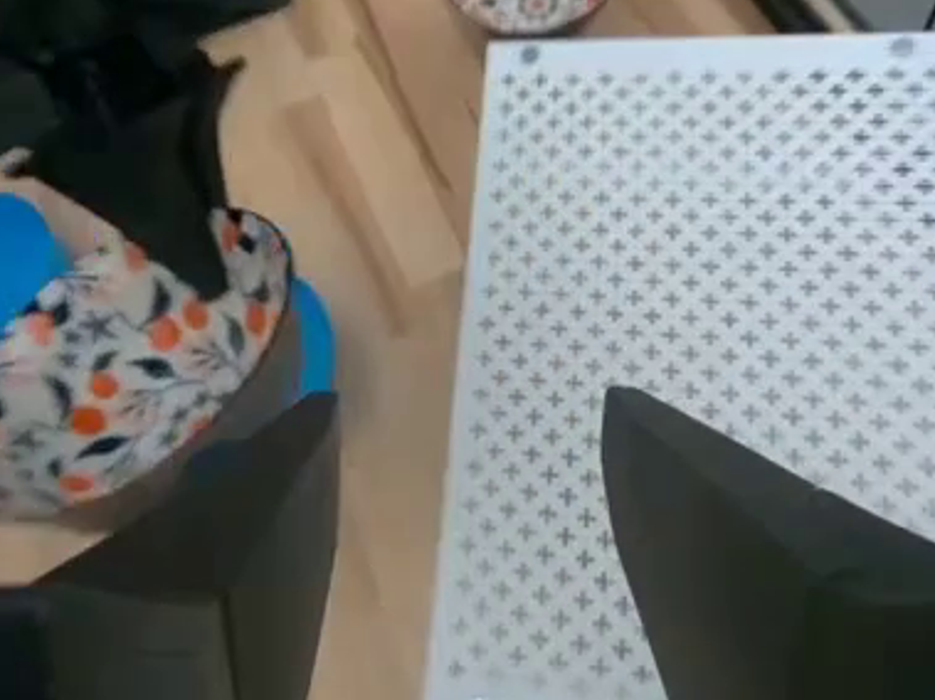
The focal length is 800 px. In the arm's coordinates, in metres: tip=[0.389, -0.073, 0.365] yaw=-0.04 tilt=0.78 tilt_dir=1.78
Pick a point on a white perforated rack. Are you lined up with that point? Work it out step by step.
White perforated rack: pixel (731, 264)
Going straight down, the gripper lands at: (566, 546)
Error right in the picture ≈ 0.079 m
Error up in the picture ≈ 0.116 m
Picture right, in the arm's axes = (cos(yaw), sin(yaw)) = (cos(-0.04), sin(-0.04)) = (0.999, -0.040)
Picture up, in the arm's axes = (-sin(yaw), cos(yaw)) = (0.040, 0.999)
Move = error right × picture right + error up × picture up = 0.079 × (0.999, -0.040) + 0.116 × (0.040, 0.999) = (0.084, 0.113) m
New position = tip + move = (0.389, -0.073) + (0.084, 0.113) = (0.473, 0.040) m
Length of the move = √(0.084² + 0.113²) = 0.141 m
Lined up (within 0.02 m)? 0.141 ≥ 0.02, so no
